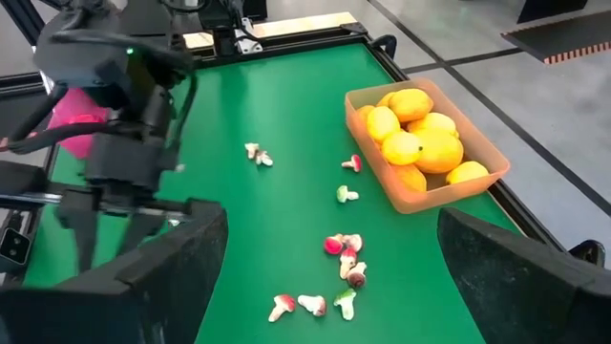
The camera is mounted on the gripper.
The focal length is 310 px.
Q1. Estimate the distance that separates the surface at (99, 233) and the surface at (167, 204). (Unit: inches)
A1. 10.8 inches.

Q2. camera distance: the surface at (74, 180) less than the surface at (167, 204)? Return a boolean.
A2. False

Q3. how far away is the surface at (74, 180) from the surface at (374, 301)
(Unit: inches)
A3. 21.3 inches.

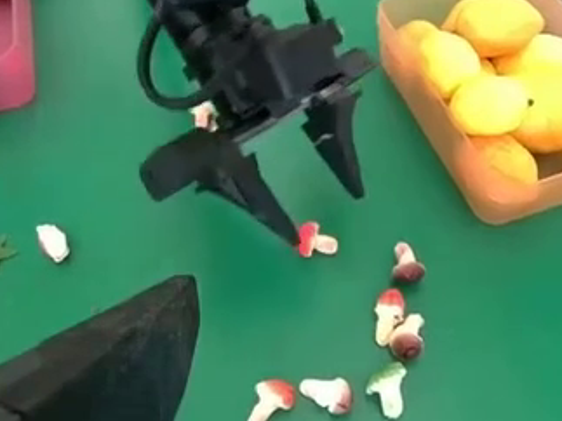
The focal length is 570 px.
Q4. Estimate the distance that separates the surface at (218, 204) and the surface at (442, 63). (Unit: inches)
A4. 9.1 inches.

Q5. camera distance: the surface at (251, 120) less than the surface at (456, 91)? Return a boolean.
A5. True

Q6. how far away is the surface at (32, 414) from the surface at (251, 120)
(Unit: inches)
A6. 13.4 inches.

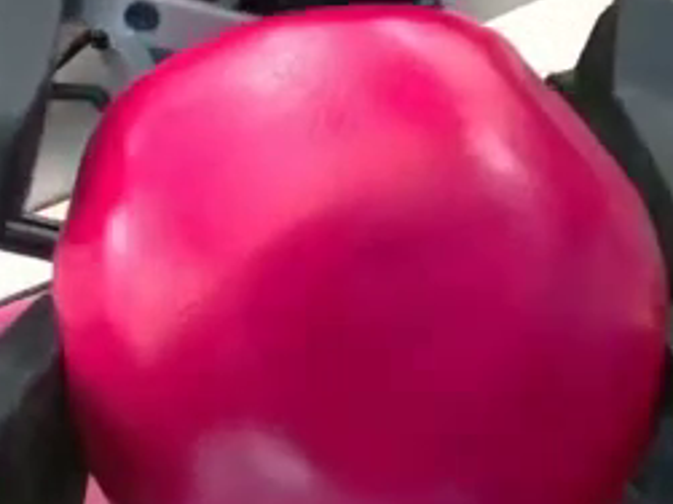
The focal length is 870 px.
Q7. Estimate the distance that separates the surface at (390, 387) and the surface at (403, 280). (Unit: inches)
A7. 0.4 inches.

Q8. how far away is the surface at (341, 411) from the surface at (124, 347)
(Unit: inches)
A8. 0.8 inches.

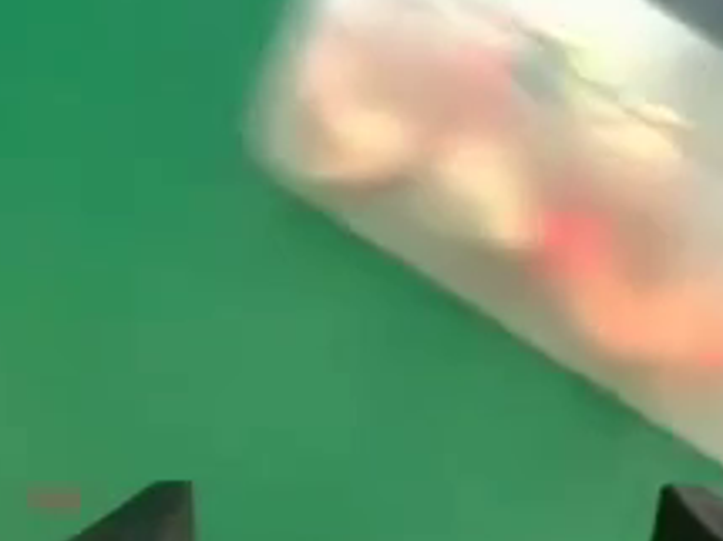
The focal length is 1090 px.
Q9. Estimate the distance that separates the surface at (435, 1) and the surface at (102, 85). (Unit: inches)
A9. 3.0 inches.

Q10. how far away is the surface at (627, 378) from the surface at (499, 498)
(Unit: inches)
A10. 2.4 inches.

